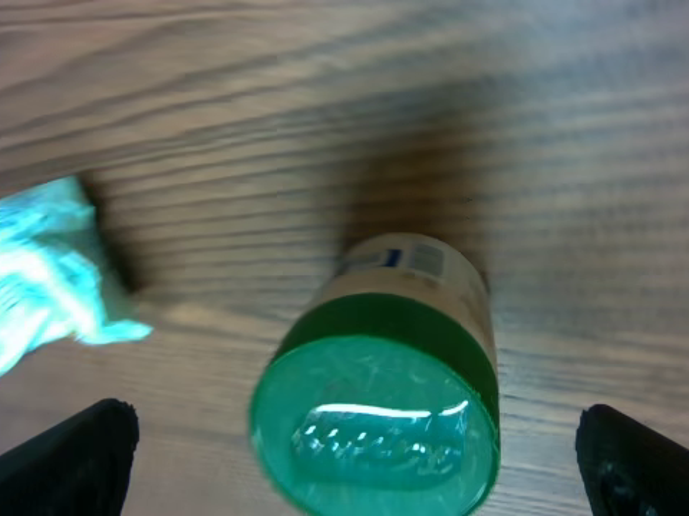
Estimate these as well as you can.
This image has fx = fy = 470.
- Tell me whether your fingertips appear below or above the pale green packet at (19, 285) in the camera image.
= below
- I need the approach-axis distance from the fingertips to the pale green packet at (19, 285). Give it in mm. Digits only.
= 95
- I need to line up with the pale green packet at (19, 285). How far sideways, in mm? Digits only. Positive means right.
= -143
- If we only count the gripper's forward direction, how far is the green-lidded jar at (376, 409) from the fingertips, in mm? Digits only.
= 17
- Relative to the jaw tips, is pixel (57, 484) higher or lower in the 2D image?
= lower
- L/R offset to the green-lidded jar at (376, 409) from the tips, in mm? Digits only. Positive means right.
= 3
